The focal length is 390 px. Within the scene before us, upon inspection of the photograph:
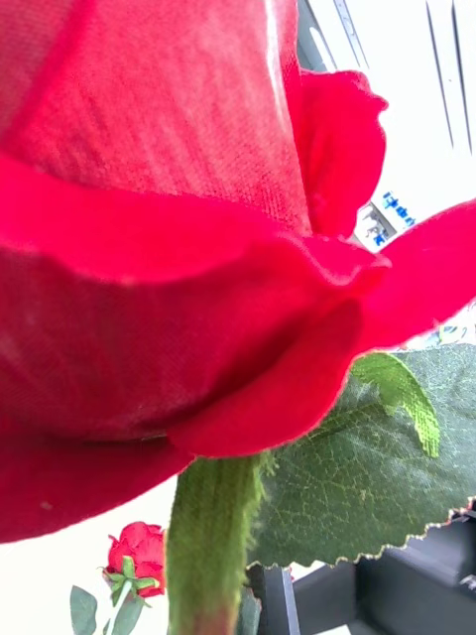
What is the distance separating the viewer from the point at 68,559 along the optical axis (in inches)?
17.40

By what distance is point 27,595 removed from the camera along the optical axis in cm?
39.2

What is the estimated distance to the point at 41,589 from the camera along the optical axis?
0.40 metres

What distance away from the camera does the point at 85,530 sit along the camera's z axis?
47.8 centimetres

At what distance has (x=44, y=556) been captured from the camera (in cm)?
42.6
